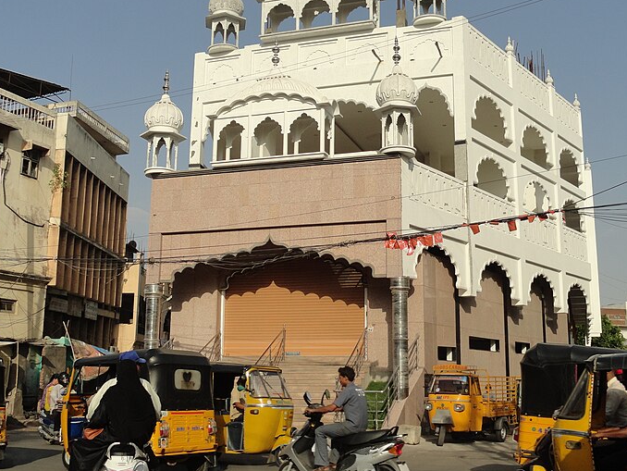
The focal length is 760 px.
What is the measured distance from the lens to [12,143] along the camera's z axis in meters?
29.4

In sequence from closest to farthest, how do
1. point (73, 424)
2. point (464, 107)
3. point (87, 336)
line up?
point (73, 424) < point (464, 107) < point (87, 336)

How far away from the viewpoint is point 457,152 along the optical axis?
75.1ft

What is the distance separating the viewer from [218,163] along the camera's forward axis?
2283 centimetres

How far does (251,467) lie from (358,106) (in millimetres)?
14016

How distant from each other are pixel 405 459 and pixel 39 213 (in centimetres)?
2028

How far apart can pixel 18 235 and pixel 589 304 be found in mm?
22030

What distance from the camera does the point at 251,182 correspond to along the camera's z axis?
22.0 metres

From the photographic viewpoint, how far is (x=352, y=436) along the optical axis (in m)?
9.54

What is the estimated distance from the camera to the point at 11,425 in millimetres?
22812

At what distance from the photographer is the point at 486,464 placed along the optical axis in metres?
14.0

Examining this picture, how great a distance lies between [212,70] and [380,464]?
756 inches

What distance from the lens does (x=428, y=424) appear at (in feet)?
63.3

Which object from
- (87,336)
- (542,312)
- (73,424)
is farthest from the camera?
(87,336)

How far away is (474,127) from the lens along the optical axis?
26.8 m

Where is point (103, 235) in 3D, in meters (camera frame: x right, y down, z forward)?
(-9.92, 0.00, 36.08)

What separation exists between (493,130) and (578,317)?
8984 millimetres

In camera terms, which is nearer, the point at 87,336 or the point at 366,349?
the point at 366,349

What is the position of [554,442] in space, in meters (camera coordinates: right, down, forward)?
(2.50, 2.15, 7.88)

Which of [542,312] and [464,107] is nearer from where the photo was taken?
[464,107]

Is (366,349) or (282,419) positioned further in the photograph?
(366,349)

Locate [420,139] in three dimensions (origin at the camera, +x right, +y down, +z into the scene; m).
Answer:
(3.87, -3.48, 27.41)

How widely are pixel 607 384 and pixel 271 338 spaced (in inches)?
605
